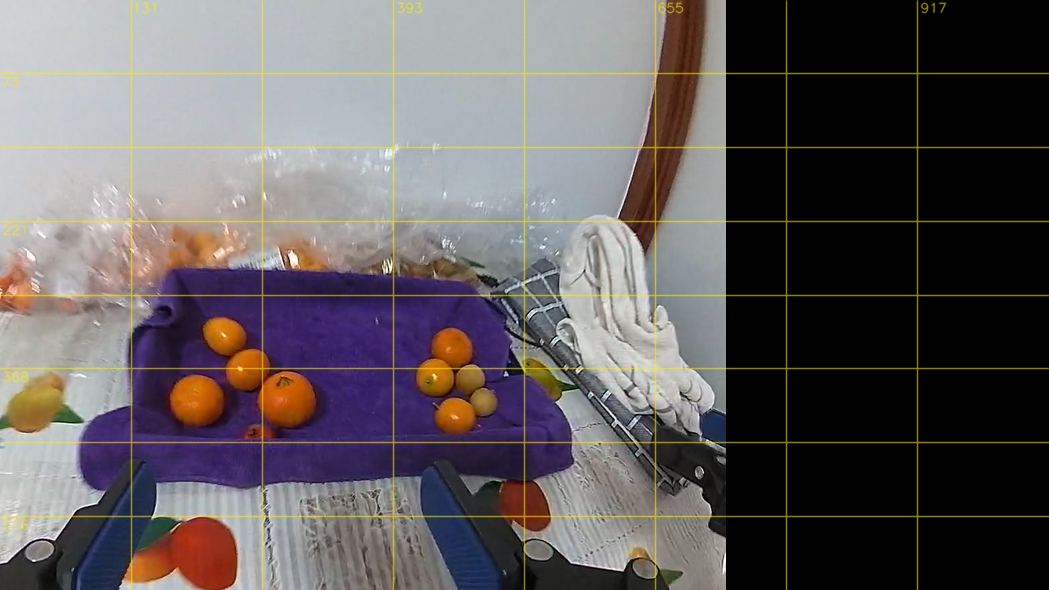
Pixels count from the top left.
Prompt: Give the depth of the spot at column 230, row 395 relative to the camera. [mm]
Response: 306

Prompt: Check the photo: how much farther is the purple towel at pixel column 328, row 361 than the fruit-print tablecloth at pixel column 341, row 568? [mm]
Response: 144

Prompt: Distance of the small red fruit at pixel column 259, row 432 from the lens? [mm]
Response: 263

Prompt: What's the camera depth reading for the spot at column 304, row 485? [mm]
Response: 261

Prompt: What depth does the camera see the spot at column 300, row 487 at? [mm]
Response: 260

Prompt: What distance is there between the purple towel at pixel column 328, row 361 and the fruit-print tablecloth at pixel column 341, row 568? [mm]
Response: 183

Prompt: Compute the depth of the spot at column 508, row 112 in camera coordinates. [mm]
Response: 506

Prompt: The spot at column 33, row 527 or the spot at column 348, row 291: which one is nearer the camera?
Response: spot at column 33, row 527

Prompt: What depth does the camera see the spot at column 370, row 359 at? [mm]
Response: 375

